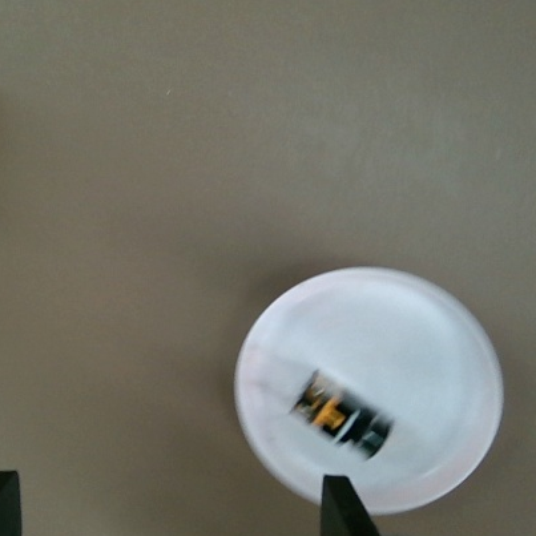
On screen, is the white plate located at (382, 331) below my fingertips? no
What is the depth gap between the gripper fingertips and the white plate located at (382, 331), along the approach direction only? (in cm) 21.5
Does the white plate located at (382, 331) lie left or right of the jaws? right
